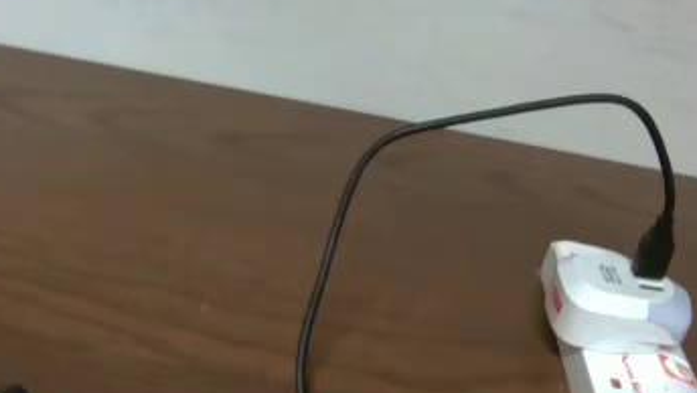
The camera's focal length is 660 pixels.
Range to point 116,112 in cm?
55 cm
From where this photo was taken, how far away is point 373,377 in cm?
34 cm
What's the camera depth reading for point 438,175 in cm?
55 cm
